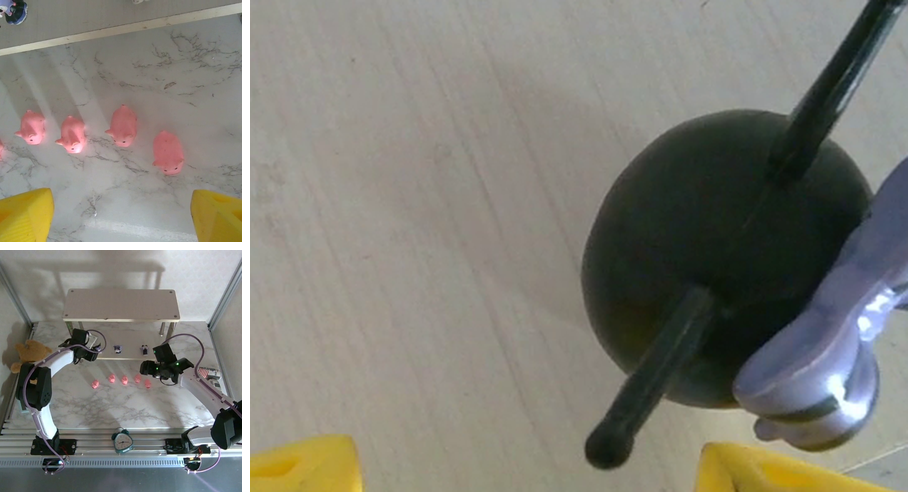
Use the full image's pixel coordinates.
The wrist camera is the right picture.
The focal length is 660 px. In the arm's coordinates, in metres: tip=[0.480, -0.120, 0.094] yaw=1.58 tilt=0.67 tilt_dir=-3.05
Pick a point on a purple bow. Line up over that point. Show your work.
Purple bow: pixel (810, 355)
Spot straight below the gripper: (536, 461)
Offset right in the picture ~ 0.028 m
Offset up in the picture ~ 0.017 m
Picture right, in the arm's axes = (cos(yaw), sin(yaw)) = (cos(1.58), sin(1.58)) = (-0.009, 1.000)
Picture up, in the arm's axes = (-sin(yaw), cos(yaw)) = (-1.000, -0.009)
Move = offset right * picture right + offset up * picture up = 0.028 * (-0.009, 1.000) + 0.017 * (-1.000, -0.009) = (-0.017, 0.028) m
Goal = tip + move = (0.480, -0.120) + (-0.017, 0.028) = (0.463, -0.092) m
Distance to move = sqrt((-0.017)**2 + 0.028**2) = 0.033 m
Lined up already (within 0.02 m)? 0.033 >= 0.02, so no
